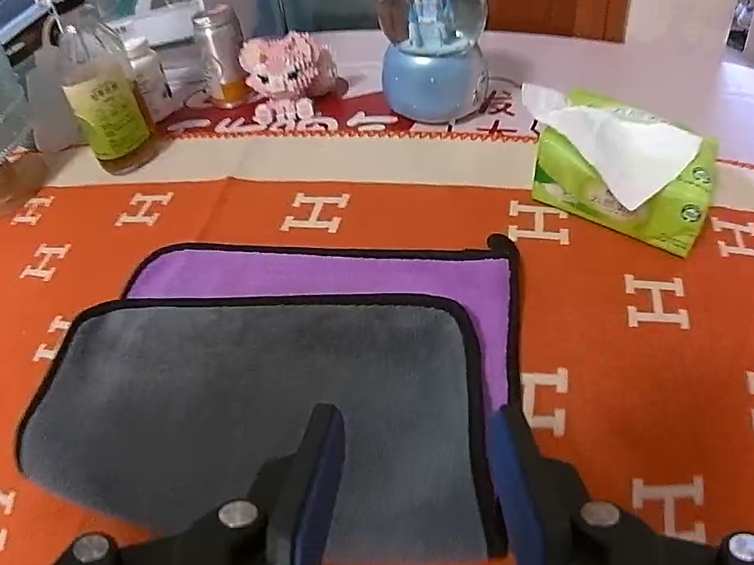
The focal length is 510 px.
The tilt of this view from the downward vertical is 40°.
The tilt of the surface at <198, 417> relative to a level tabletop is 3°.
